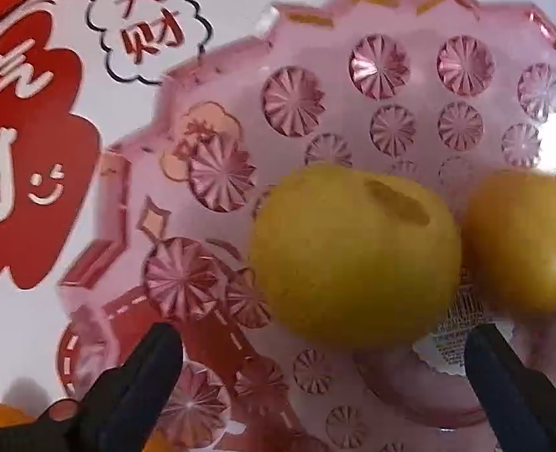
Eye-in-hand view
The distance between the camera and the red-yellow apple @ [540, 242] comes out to 11.1 centimetres.
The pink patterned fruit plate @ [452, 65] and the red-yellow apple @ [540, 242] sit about 9.6 centimetres from each other.
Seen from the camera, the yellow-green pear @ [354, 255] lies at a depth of 11.1 centimetres.
